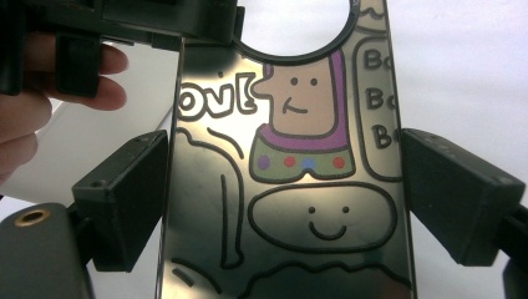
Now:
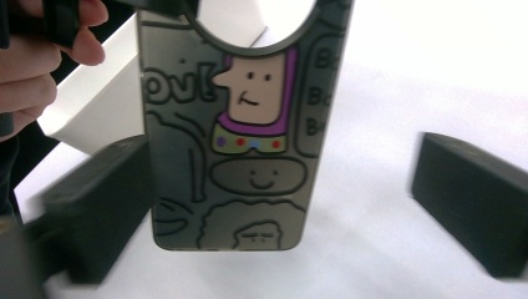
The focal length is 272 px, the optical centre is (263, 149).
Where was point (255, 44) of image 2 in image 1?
hidden
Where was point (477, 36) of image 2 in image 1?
[421, 24]
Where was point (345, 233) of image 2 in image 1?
hidden
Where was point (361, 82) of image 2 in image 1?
hidden
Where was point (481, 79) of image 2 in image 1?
[433, 64]
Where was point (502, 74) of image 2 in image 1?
[451, 57]
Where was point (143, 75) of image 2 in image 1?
moved
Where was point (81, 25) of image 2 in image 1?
moved
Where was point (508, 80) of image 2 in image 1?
[457, 62]
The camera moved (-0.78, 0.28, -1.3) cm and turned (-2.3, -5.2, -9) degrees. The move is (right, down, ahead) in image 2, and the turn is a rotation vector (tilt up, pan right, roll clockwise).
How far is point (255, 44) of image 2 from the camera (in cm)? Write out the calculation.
In image 1: hidden, so can't triangulate
Estimated depth ~ 36.1 cm
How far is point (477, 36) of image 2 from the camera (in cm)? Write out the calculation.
In image 1: (421, 24)
Lens distortion: small
Corrected for the turn = (421, 24) rotated by (2.3, 5.2, 9) degrees = (480, 33)
Shift in x = 480 - 477 = 3 px, too small to triangulate
Estimated depth ~ 22.4 cm
